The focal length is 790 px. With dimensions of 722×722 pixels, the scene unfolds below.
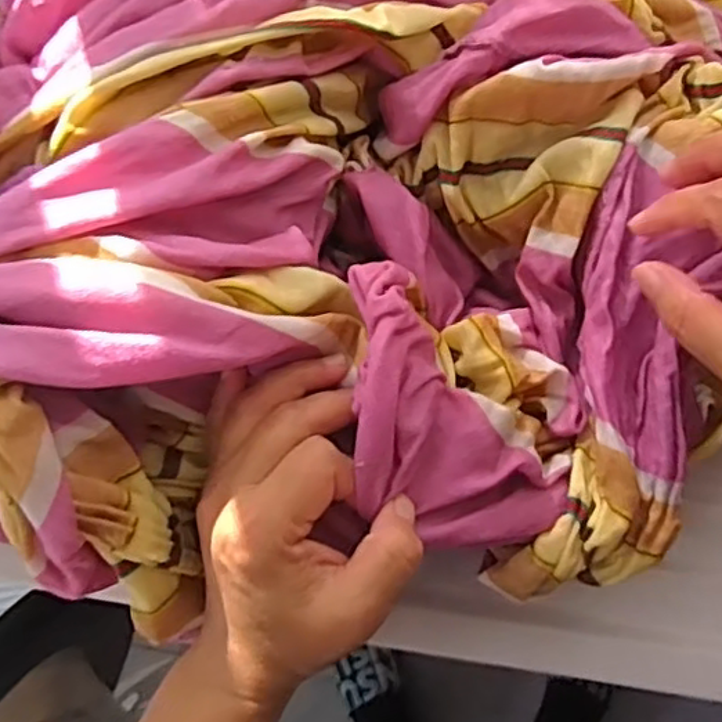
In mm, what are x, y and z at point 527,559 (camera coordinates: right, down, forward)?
(74, 84, 359)

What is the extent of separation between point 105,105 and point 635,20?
26.6 cm

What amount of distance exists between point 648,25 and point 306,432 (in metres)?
0.27

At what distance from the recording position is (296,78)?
1.217ft

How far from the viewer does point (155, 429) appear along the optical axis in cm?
35.0

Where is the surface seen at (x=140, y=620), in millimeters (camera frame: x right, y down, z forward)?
(-89, 102, 343)

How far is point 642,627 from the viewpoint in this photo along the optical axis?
0.42 m

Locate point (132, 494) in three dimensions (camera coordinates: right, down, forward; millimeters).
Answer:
(-87, 49, 319)

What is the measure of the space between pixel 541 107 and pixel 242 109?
5.60 inches

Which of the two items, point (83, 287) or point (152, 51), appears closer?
point (83, 287)

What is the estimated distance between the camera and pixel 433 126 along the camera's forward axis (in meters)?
0.39

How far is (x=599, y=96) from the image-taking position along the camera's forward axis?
0.36 m

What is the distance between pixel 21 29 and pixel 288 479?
11.08 inches

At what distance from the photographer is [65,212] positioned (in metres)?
0.31

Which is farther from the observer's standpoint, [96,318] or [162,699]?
[162,699]

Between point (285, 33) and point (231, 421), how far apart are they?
186mm

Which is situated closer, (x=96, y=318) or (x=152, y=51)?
(x=96, y=318)

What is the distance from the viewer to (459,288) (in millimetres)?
426

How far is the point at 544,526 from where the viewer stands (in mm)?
354

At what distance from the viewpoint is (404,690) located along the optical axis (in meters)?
1.25

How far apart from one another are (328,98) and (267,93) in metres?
0.04
